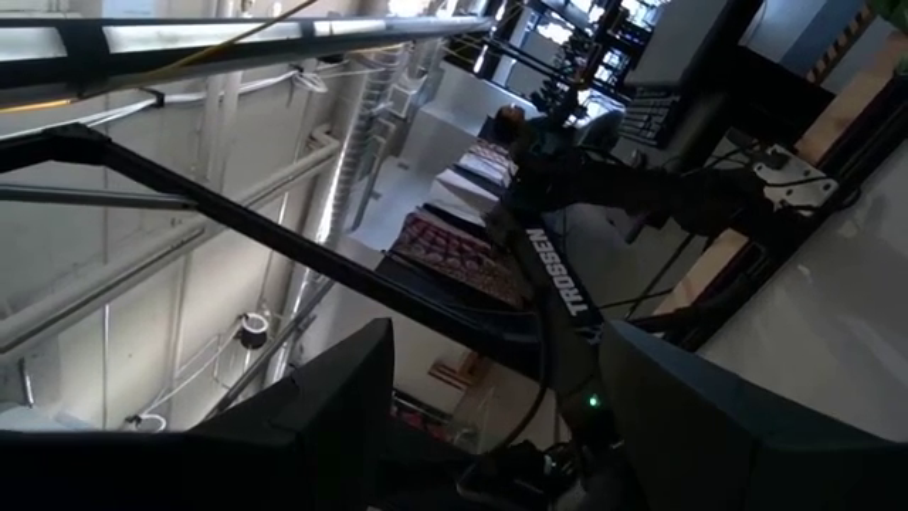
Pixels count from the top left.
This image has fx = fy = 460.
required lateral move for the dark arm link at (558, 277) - Right.
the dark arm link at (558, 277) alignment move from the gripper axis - Right: 7.3 cm, down: 9.7 cm.
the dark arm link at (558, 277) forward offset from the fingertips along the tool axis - 26.7 cm.
